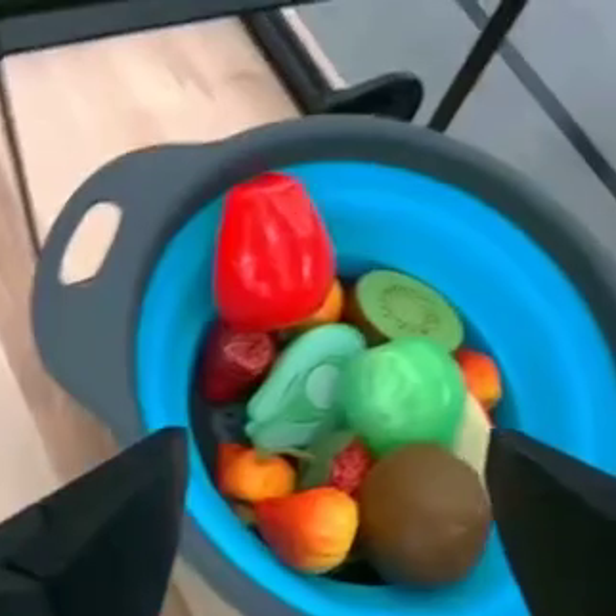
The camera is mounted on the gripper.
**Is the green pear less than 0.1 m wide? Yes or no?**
yes

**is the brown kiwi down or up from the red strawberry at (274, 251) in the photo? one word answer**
down

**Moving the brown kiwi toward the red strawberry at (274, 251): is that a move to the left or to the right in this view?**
left

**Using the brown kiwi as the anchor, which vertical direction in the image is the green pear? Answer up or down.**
up

